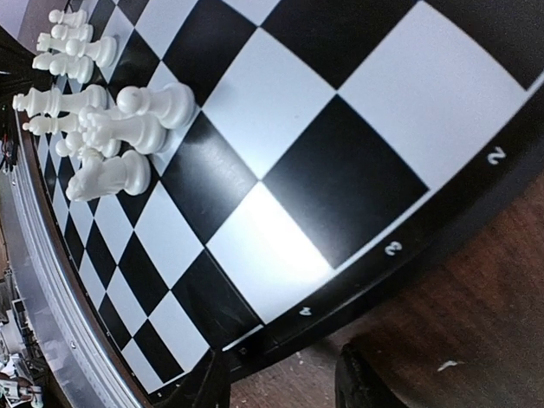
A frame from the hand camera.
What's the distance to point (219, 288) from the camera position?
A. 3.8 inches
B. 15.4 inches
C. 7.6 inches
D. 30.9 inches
A. 3.8 inches
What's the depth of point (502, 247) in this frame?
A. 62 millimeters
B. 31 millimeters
A. 62 millimeters
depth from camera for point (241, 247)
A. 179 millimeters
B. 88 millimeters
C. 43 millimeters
B. 88 millimeters
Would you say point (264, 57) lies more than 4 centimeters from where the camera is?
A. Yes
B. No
A. Yes
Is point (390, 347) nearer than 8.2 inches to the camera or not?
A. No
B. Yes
B. Yes
